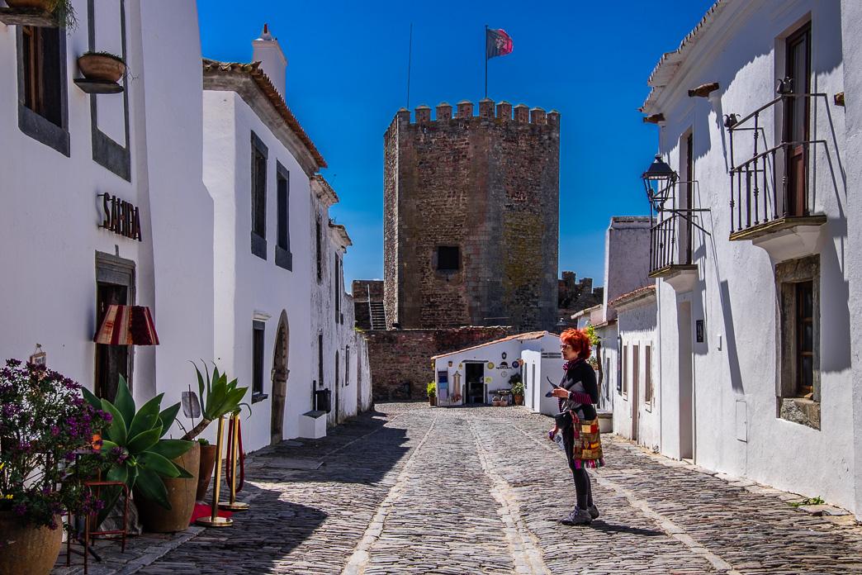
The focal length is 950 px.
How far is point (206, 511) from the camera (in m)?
7.820
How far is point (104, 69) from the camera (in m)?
7.859
